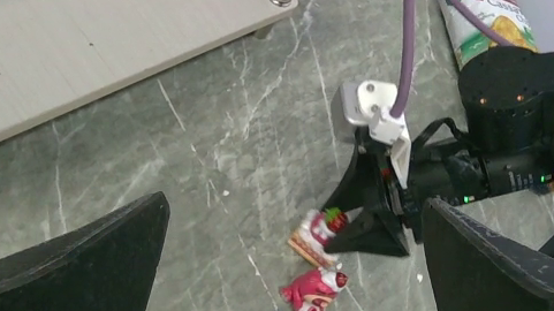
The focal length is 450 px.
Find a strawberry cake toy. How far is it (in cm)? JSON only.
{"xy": [316, 288], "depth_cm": 40.3}
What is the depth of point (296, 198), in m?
0.489
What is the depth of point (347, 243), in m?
0.407
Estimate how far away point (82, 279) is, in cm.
9.5
